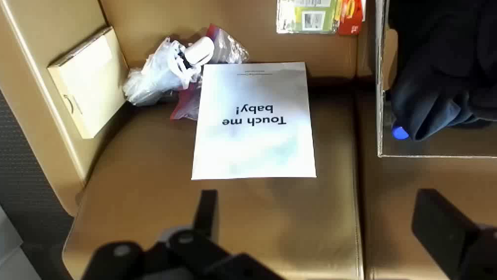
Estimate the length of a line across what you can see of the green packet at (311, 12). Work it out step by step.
True size ≈ 11.4 cm
Edges: (277, 12), (334, 12)
Apparent size = 334 - 277 = 57 px
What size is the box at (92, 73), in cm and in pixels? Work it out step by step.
True size ≈ 16.4 cm
Edges: (78, 46), (113, 114)
Apparent size = √((113 - 78)² + (114 - 46)²) = 76 px
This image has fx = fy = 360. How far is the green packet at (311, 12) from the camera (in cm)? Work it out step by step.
Distance = focal length × true size / apparent size = 360 × 11.4 / 57 = 72.0 cm
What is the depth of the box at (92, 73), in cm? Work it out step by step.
Distance = focal length × true size / apparent size = 360 × 16.4 / 76 = 77.7 cm
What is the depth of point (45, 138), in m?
0.767
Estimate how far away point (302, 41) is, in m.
0.777
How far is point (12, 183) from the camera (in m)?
2.116
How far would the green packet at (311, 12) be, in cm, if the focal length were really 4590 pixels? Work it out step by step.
Distance = focal length × true size / apparent size = 4590 × 11.4 / 57 = 918.0 cm
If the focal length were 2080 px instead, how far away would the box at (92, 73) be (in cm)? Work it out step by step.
Distance = focal length × true size / apparent size = 2080 × 16.4 / 76 = 448.8 cm
